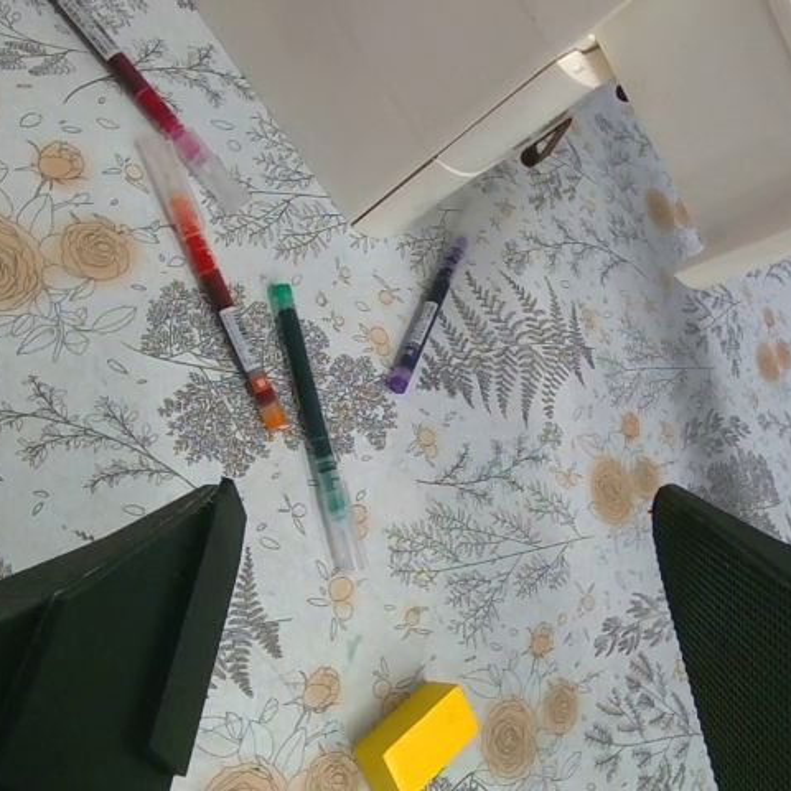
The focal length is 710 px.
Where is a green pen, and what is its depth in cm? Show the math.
Position in the image: (335, 506)
Edge pixels: (272, 284), (353, 573)
Size in pixels = √((353 - 272)² + (573 - 284)²) = 300 px
Real size ≈ 14.3 cm
Distance from the camera = focal length × real size / size in pixels = 710 × 14.3 / 300 = 33.8 cm
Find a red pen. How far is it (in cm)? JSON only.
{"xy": [205, 163], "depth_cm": 33.1}
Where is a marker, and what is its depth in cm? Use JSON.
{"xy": [427, 313], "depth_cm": 39.5}
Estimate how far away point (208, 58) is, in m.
0.353
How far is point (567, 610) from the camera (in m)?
0.421
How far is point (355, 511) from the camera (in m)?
0.346
